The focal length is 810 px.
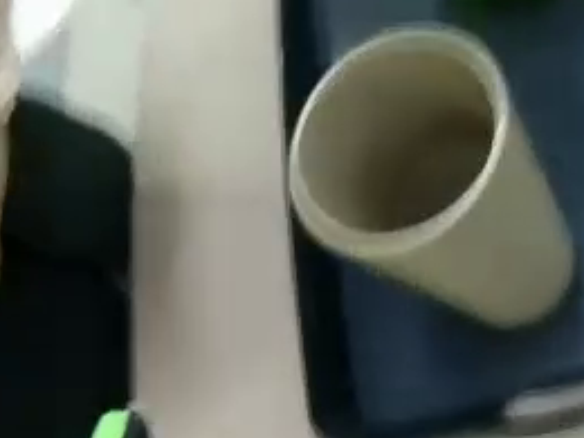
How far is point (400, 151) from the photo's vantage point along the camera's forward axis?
0.36 m

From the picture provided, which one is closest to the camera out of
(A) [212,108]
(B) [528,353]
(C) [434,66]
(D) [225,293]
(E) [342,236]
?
(E) [342,236]

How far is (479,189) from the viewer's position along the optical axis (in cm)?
27.4

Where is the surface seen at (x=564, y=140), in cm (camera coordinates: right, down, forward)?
(15.3, -4.4, 44.0)

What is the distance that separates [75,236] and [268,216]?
0.452ft

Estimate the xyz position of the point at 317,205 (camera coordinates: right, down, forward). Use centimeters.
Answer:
(1.0, -0.5, 30.7)

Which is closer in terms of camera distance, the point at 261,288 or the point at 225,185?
the point at 261,288

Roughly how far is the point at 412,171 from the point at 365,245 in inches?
3.71

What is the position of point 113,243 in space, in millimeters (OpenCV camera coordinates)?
(-132, 18, 590)

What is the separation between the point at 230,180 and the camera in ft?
1.86

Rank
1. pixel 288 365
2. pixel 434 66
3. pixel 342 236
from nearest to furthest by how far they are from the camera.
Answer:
pixel 342 236
pixel 434 66
pixel 288 365

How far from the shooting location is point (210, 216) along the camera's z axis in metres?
0.56

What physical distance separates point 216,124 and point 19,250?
172 millimetres

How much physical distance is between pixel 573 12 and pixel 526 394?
0.23 m

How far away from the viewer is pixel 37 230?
0.53m

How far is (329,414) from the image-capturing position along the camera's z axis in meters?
0.43

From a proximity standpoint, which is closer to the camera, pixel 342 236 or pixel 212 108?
pixel 342 236

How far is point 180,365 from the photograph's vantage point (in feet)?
1.74

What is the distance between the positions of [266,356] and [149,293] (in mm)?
116

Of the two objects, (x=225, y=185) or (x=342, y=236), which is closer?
(x=342, y=236)

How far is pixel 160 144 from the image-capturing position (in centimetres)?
62.0

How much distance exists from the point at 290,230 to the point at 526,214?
207 millimetres

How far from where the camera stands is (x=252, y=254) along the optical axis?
53.1 cm
